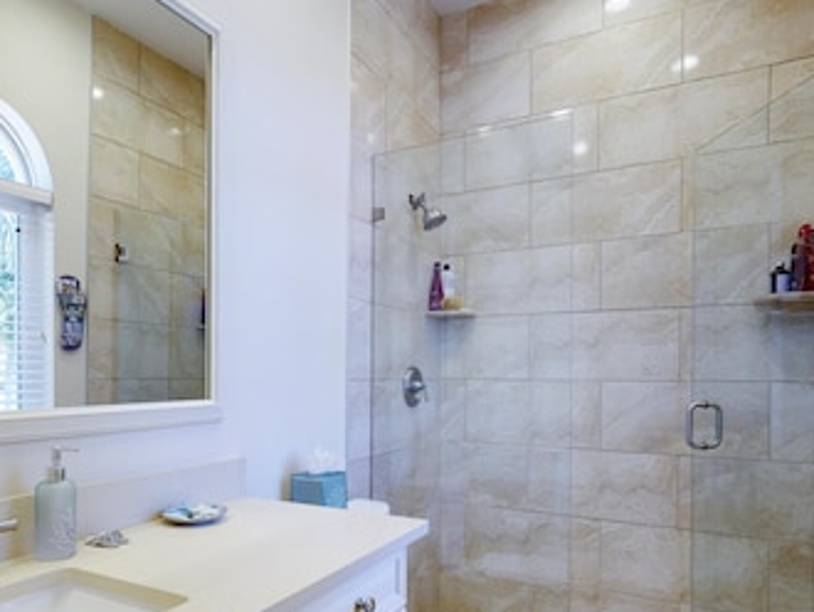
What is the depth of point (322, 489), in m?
1.847
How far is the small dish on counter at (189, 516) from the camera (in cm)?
141.7
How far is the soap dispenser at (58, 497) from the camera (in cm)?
114.6
